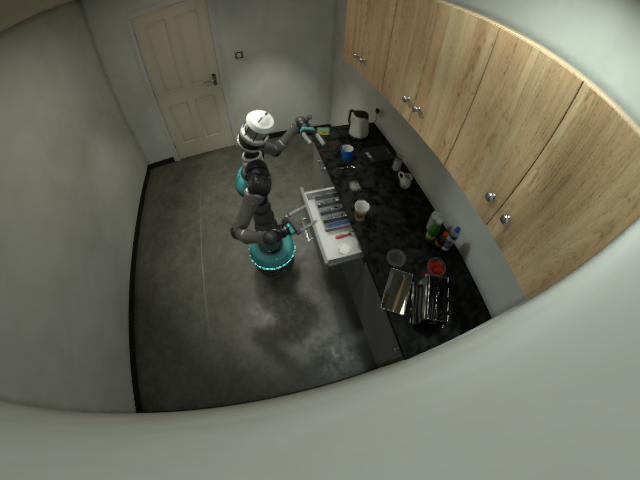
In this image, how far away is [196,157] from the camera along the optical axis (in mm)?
3123

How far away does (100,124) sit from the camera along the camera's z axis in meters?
1.779

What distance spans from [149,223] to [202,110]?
1.462 metres

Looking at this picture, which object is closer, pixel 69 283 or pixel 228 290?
pixel 69 283

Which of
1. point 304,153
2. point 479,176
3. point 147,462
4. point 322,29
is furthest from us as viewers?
point 304,153

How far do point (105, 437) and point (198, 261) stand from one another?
2409mm

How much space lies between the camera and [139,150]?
2711 millimetres

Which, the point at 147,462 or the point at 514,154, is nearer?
the point at 147,462

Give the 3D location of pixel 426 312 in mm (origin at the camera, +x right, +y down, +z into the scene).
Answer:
(492, 335, 1113)

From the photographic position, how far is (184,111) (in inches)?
101.14

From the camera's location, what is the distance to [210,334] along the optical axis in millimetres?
1975

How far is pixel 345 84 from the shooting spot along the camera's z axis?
2.505 meters

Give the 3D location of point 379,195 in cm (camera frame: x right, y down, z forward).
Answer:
(39.3, -29.4, 168.7)

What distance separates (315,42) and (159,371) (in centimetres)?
361.1

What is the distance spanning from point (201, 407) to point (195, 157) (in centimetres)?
293.9

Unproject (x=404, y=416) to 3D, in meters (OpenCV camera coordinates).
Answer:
(0.036, 0.076, 0.091)

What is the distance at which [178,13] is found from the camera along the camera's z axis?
1.596m

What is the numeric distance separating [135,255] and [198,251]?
766 mm

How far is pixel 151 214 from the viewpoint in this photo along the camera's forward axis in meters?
2.616

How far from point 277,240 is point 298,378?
1.244 m

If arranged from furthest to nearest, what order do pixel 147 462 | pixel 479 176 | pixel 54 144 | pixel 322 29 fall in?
pixel 322 29
pixel 54 144
pixel 479 176
pixel 147 462

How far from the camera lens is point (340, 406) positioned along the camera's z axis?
0.205 m

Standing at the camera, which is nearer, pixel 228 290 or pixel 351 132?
pixel 351 132
